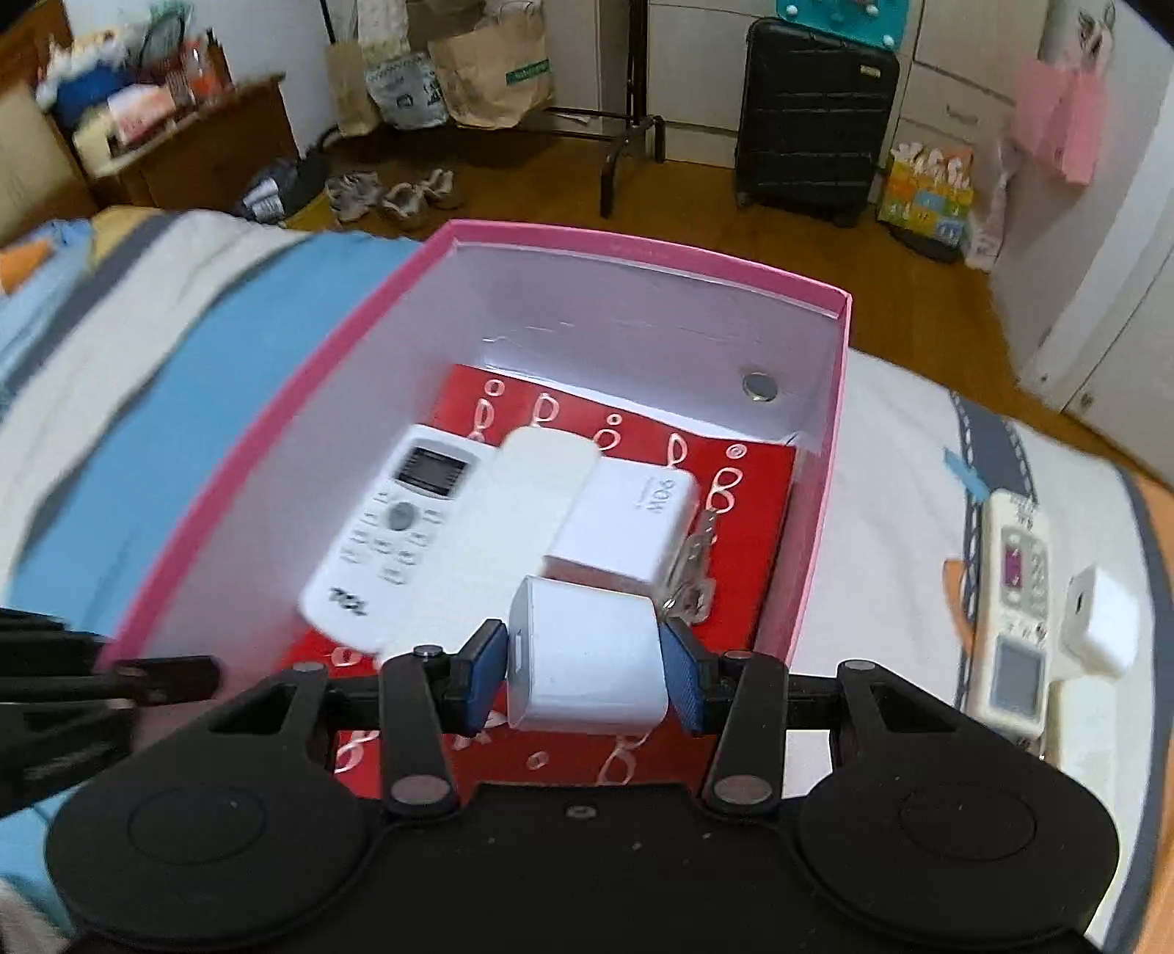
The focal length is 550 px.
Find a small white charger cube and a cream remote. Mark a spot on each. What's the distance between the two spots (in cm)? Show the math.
Small white charger cube: pixel (591, 657), depth ≈ 12.7 cm
Cream remote: pixel (1016, 609), depth ≈ 22.4 cm
Offset in the image plane ≈ 23.4 cm
Depth offset = 22.4 - 12.7 = 9.7 cm
Total distance = sqrt(offset in the image plane^2 + depth offset^2) = sqrt(23.4^2 + 9.7^2) = 25.3 cm
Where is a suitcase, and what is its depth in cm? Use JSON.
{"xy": [814, 110], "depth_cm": 92.4}
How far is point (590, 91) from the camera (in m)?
1.260
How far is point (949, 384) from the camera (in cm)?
91.8
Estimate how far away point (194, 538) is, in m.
0.170
